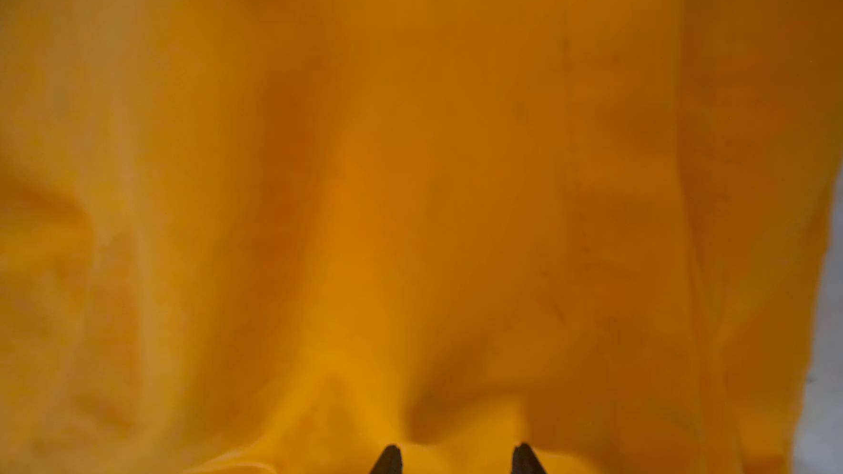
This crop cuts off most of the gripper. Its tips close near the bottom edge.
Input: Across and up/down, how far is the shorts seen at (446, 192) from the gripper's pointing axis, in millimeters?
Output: left by 1, up by 70
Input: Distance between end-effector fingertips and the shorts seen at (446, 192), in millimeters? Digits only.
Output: 72
